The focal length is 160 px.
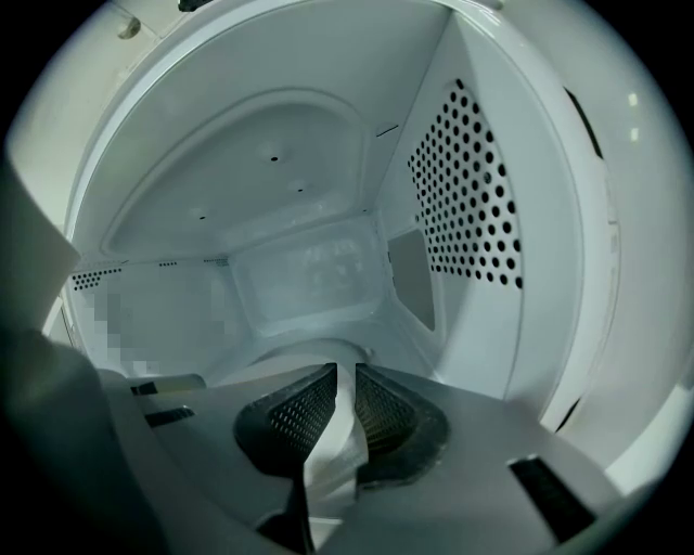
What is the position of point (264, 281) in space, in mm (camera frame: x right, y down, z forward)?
(-156, 0, 290)

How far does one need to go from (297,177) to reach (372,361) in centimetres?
20.0

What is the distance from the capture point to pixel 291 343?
253mm

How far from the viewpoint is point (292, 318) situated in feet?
0.989

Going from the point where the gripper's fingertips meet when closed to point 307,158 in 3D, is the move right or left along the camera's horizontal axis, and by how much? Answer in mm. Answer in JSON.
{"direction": "left", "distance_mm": 25}

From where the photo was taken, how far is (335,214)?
0.231 m

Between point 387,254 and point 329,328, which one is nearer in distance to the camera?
point 387,254

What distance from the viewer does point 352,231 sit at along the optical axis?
0.860 ft

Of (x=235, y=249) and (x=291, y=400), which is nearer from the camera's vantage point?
(x=291, y=400)

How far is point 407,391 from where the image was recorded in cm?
6.7

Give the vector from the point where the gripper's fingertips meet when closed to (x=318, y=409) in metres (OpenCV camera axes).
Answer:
(-0.010, 0.021, -0.026)

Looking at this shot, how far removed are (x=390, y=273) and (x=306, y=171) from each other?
14.8 centimetres

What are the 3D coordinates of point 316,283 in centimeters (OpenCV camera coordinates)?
(-5.5, 0.4, 28.9)

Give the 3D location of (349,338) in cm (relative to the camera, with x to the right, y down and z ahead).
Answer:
(0.4, 8.4, 23.0)

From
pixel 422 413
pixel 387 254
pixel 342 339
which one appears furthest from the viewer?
pixel 342 339

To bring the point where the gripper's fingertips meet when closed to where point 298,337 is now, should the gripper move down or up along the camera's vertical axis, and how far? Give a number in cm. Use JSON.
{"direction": "down", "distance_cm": 4.3}

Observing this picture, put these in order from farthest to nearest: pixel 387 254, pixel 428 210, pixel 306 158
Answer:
pixel 387 254 → pixel 306 158 → pixel 428 210

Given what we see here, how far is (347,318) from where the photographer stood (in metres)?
0.289

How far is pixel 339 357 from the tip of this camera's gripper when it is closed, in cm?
8.6

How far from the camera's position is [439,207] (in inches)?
2.52

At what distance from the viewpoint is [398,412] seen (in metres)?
0.062

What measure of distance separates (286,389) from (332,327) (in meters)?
0.209

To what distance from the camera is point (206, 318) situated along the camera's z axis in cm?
22.0

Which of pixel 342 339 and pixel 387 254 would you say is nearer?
pixel 387 254

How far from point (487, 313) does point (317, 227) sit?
255mm

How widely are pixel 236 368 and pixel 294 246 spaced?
0.695 feet

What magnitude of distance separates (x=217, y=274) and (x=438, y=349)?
338 mm
